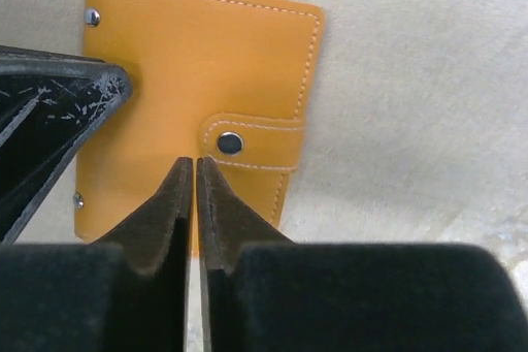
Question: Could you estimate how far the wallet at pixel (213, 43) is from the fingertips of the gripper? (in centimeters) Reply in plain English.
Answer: Straight-line range from the fingertips to the wallet at pixel (213, 43): 4.3 cm.

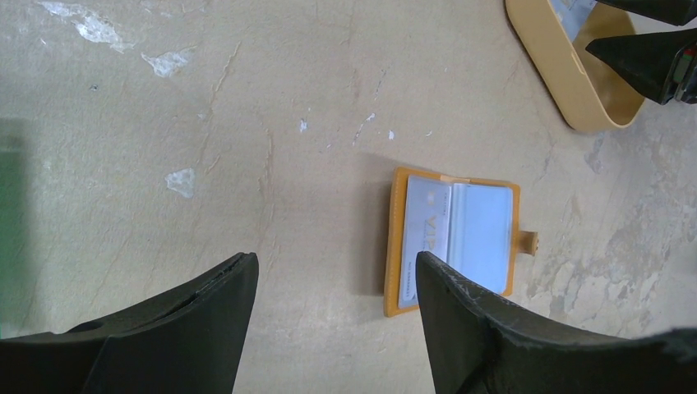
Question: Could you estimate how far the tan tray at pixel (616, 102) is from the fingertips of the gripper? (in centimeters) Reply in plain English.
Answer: Straight-line range from the fingertips to the tan tray at pixel (616, 102): 39.7 cm.

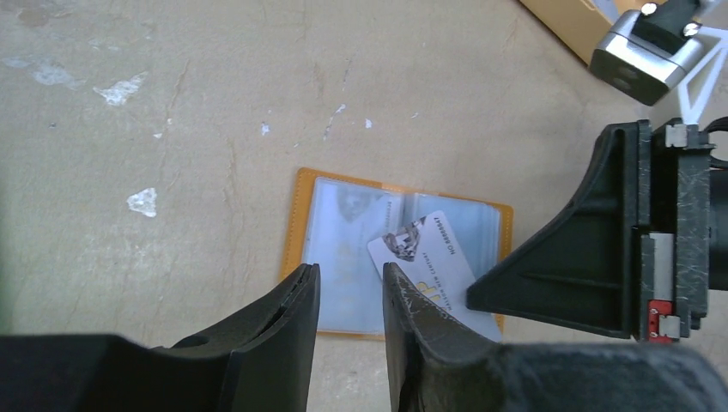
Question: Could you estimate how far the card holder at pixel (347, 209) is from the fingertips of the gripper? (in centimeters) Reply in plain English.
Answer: Straight-line range from the fingertips to the card holder at pixel (347, 209): 9.5 cm.

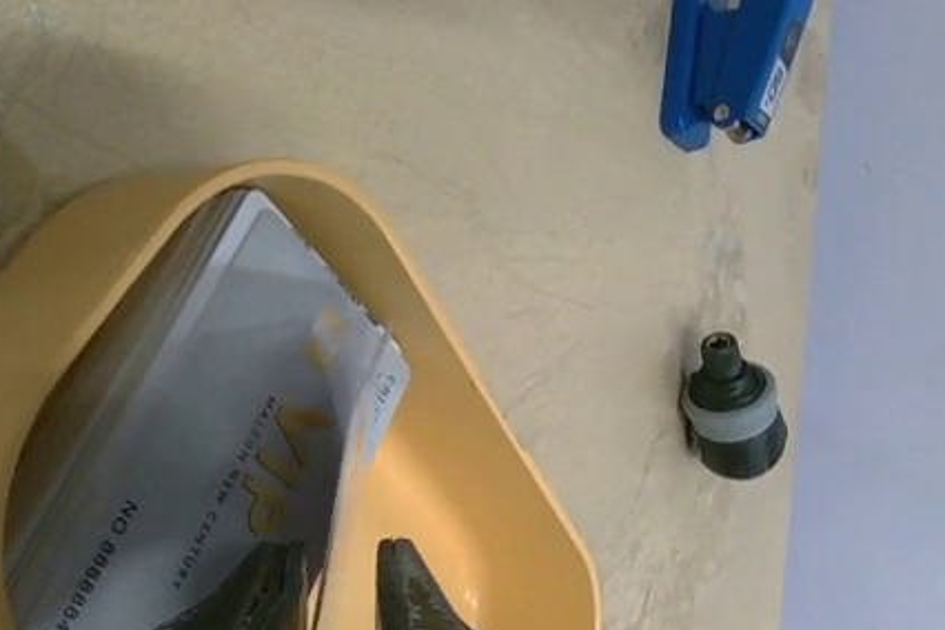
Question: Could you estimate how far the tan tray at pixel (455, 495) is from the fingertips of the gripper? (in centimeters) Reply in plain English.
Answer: Straight-line range from the fingertips to the tan tray at pixel (455, 495): 10.6 cm.

